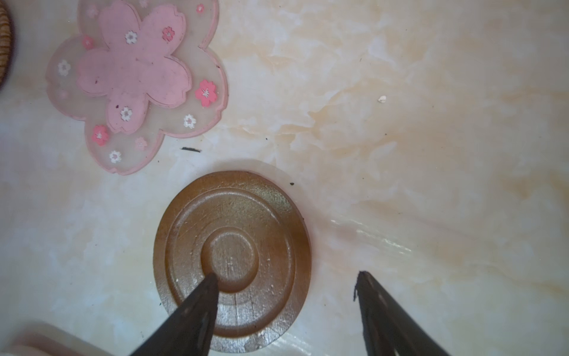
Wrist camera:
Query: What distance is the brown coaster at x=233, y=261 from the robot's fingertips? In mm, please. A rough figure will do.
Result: 58 millimetres
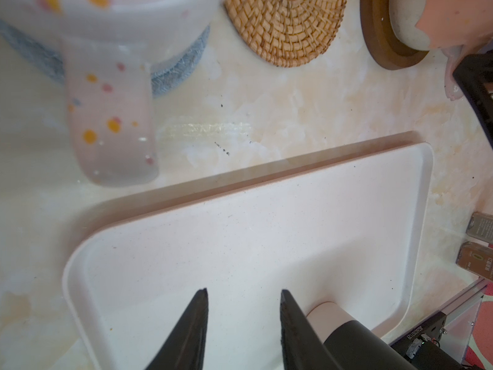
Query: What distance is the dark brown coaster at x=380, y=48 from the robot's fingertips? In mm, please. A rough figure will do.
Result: 221 millimetres
